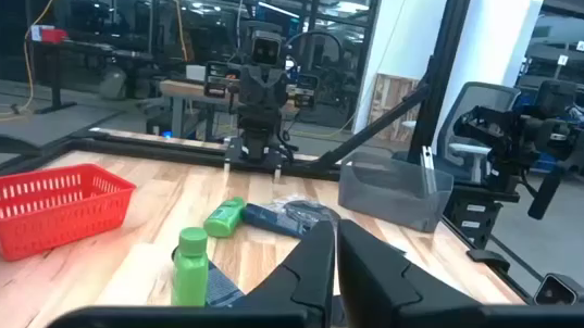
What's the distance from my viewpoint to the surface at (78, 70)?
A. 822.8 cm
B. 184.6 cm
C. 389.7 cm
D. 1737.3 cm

C. 389.7 cm

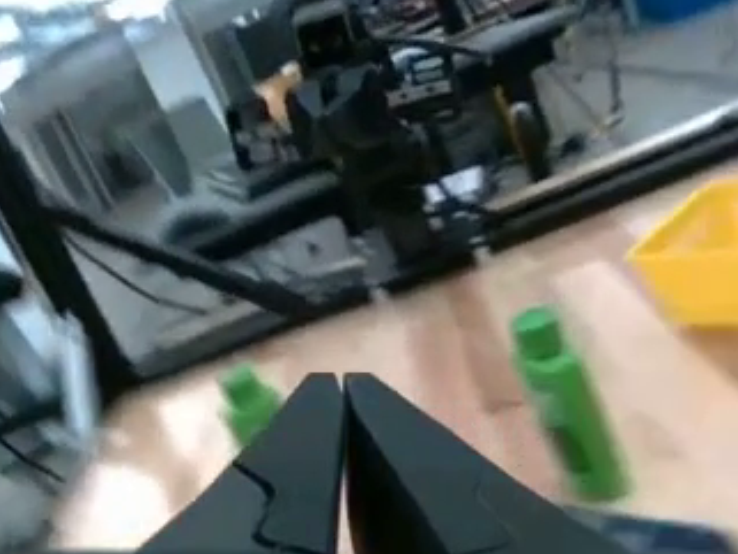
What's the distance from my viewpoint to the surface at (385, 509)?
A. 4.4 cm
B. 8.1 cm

B. 8.1 cm

